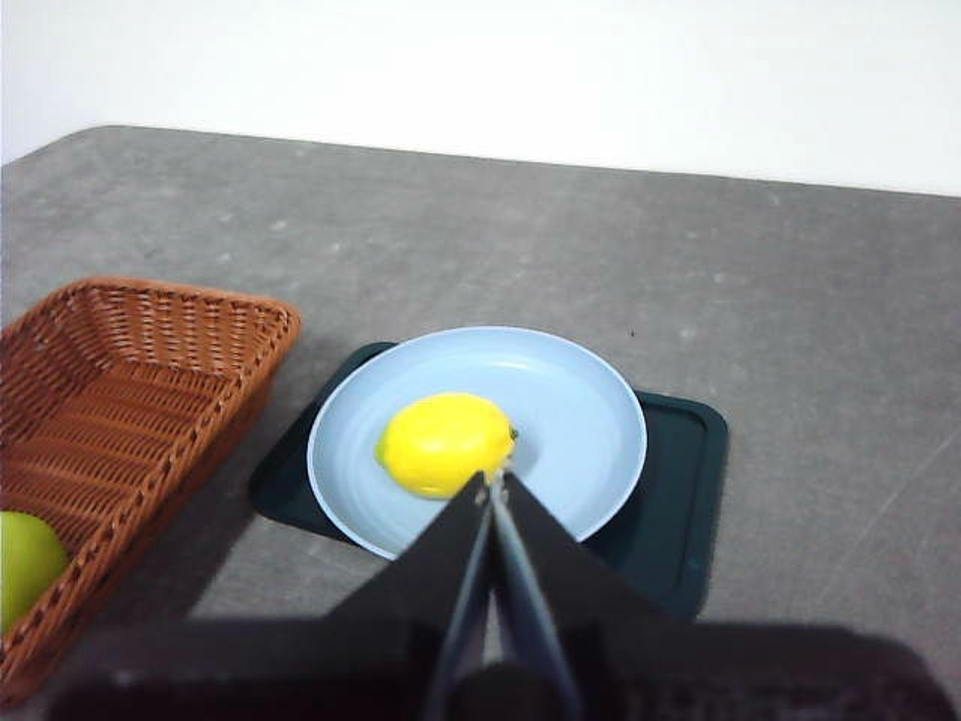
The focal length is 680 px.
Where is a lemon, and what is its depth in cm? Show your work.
Pixel: (448, 436)
Edges: (388, 471), (503, 413)
Span in the image = √((503 − 388)² + (471 − 413)²) = 129 px
Physical span ≈ 7.1 cm
Distance from the camera = focal length × physical span ÷ span in the image = 680 × 7.1 ÷ 129 = 37.4 cm
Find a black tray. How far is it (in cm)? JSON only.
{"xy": [658, 539], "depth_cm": 36.9}
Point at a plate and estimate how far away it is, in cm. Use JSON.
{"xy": [575, 413], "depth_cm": 43.2}
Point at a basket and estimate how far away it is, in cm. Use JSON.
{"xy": [135, 382], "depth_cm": 49.0}
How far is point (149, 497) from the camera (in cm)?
33.9
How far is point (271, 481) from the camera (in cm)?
41.5
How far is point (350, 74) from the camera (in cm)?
78.3
